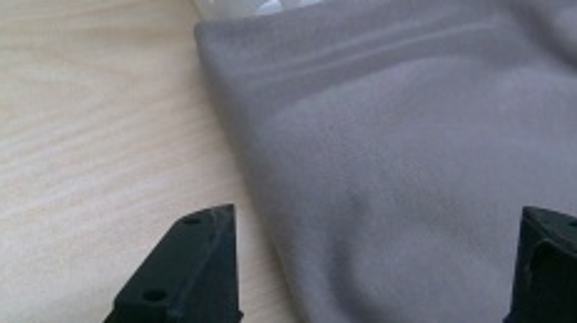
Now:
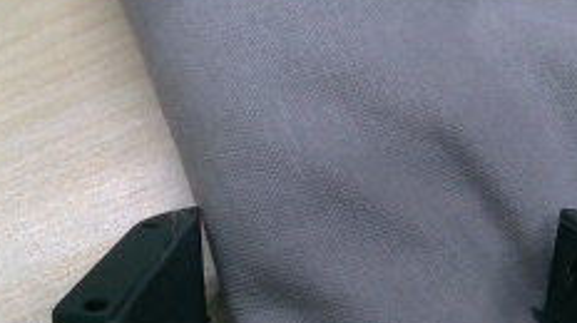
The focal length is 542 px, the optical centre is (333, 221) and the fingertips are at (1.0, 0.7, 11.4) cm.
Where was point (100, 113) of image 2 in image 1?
[195, 173]
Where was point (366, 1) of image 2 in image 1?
[393, 117]
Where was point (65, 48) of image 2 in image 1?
[165, 122]
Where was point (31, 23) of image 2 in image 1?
[138, 101]
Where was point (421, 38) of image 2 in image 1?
[427, 141]
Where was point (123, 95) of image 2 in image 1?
[209, 161]
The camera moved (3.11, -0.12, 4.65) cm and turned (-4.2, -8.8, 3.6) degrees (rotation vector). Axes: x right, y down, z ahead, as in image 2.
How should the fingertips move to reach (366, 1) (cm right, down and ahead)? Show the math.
Same point in image 1: (393, 117)
Lens distortion: small
Without the rotation = (393, 117) rotated by (4.2, 8.8, -3.6) degrees = (473, 65)
Shift in x = 473 - 366 = 107 px
Pixels from centre = 473 - 333 = 140 px
Depth = (focal length × move right - pixels from centre × move ahead) / shift = (542 × 3.11 - 140 × 4.65) / 107 = (1685.62 - 651) / 107 = 1034.62 / 107 = 9.7 cm
Right of the camera = (x - centre x) × depth / focal length = (366 - 333) × 9.7 / 542 = 0.6 cm
Down from the camera = (y - centre y) × depth / focal length = (1 - 221) × 9.7 / 542 = -3.9 cm
From the fingertips = (right, down, depth) - fingertips = (0.6, -3.9, 9.7) - (1.0, 0.7, 11.4) = (-0.4, -4.6, -1.7) cm
Would closing now pinch that exact spot? no
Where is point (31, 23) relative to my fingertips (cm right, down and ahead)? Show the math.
Same point in image 1: (138, 101)
Lens distortion: small
Without the rotation = (138, 101) rotated by (4.2, 8.8, -3.6) degrees = (217, 74)
Shift in x = 217 - 31 = 186 px
Pixels from centre = 217 - 333 = -116 px
Depth = (focal length × move right - pixels from centre × move ahead) / shift = (542 × 3.11 - (-116) × 4.65) / 186 = (1685.62 - (-539.4)) / 186 = 2225.02 / 186 = 12.0 cm
Right of the camera = (x - centre x) × depth / focal length = (31 - 333) × 12.0 / 542 = -6.7 cm
Down from the camera = (y - centre y) × depth / focal length = (23 - 221) × 12.0 / 542 = -4.4 cm
From the fingertips = (right, down, depth) - fingertips = (-6.7, -4.4, 12.0) - (1.0, 0.7, 11.4) = (-7.7, -5.1, 0.6) cm
Would closing now pinch that exact spot? no
